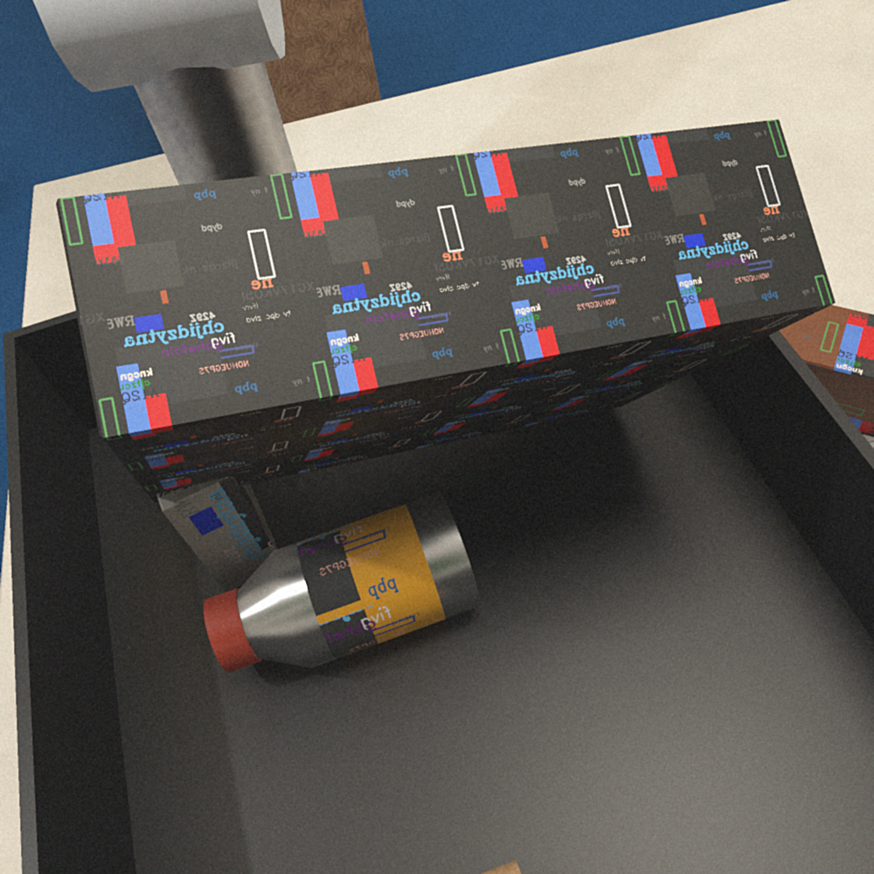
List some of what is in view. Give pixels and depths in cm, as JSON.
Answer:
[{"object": "bottle", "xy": [346, 590], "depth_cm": 31.2}]

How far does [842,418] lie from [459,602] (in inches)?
6.09

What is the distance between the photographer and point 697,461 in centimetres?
37.8

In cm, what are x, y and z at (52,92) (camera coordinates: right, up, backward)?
(-107.5, 96.3, -234.8)

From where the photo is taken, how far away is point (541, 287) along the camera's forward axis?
23.2 centimetres

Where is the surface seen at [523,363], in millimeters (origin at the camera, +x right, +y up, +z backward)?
(24, 20, -230)

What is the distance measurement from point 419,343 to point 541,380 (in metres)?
0.059

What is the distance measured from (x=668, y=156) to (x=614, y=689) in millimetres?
196

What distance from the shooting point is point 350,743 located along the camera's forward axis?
0.326 metres

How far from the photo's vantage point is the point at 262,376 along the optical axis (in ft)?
0.687

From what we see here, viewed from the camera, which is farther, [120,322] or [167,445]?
[167,445]

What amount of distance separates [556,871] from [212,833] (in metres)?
0.127

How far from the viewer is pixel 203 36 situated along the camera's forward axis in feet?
1.077

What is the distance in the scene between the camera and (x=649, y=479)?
37.6 centimetres

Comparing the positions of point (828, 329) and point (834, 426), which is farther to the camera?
point (828, 329)

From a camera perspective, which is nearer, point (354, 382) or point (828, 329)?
point (354, 382)

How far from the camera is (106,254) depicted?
206 mm

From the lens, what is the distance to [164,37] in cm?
32.6
